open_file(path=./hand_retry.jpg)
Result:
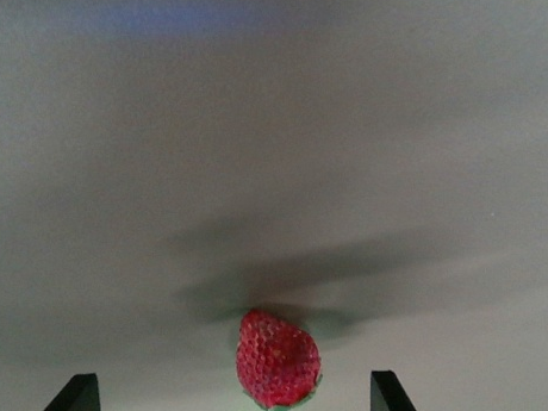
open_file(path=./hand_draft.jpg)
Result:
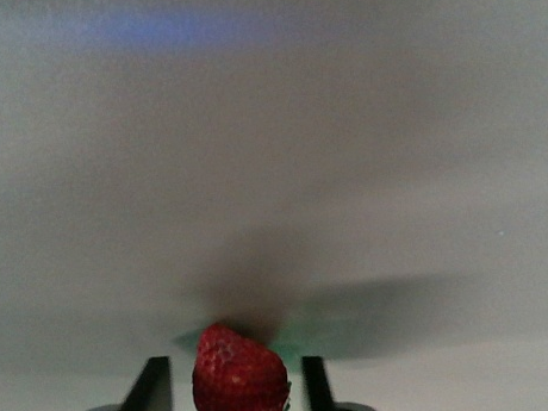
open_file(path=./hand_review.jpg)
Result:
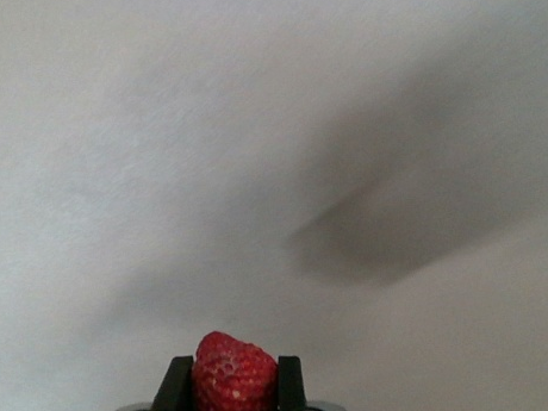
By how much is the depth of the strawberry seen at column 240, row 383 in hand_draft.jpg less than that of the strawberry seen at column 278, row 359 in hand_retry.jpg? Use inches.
1 in
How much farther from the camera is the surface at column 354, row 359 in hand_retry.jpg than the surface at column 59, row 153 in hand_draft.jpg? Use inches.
4 in
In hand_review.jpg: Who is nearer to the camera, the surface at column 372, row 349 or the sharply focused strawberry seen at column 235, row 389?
The sharply focused strawberry seen at column 235, row 389
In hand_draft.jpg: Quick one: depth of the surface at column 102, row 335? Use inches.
6 in
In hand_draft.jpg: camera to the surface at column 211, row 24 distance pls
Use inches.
3 in
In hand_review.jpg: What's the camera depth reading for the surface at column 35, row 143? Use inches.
8 in
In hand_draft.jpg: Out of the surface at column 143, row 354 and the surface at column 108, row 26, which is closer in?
The surface at column 108, row 26
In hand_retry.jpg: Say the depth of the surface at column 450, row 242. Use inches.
6 in
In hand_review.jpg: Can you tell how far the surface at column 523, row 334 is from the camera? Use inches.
7 in
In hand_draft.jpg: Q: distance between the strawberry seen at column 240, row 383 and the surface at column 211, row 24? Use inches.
4 in
